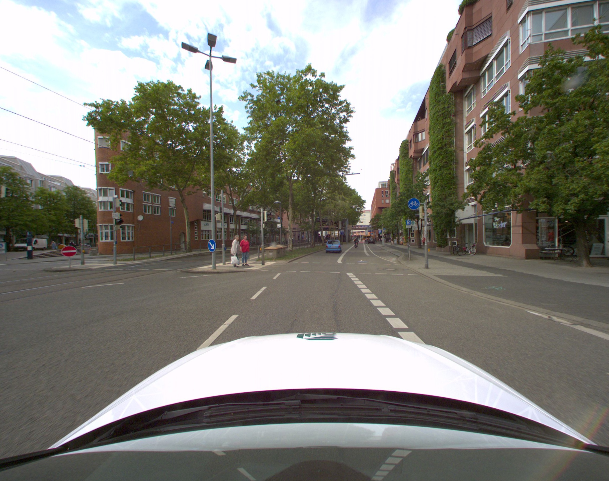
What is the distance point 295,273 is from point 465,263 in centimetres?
1031

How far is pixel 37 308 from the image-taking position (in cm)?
577

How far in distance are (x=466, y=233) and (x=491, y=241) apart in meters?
3.23

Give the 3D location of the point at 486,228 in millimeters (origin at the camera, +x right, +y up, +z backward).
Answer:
(15172, 965, -19672)

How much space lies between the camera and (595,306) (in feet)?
16.5

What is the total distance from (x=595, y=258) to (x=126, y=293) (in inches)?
939

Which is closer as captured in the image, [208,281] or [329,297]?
[329,297]

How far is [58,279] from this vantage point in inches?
424

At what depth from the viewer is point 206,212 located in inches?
2065

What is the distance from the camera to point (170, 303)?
6.06 m

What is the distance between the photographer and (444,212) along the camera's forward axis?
18941 millimetres

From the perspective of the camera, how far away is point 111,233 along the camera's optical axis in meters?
38.5

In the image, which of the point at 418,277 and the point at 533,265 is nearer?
the point at 418,277

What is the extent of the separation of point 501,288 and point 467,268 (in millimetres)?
4968

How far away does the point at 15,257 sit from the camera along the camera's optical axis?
27.8 metres

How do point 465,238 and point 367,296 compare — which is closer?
point 367,296

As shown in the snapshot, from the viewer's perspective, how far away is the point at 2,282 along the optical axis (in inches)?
407

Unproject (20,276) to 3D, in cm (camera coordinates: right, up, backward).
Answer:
(-1330, -166, -1196)

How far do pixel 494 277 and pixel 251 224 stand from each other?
6084cm

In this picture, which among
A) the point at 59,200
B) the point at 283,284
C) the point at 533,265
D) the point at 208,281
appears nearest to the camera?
the point at 283,284

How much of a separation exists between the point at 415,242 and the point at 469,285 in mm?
38022

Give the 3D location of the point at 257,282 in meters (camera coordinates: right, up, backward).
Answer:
(-1.65, -1.48, -8.76)

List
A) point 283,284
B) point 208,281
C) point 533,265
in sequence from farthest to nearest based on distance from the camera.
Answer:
point 533,265 → point 208,281 → point 283,284
